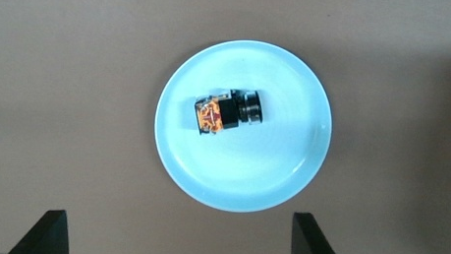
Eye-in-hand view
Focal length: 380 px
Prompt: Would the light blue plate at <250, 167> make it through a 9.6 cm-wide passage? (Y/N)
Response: N.

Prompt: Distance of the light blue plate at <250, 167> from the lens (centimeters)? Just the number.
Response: 42.5

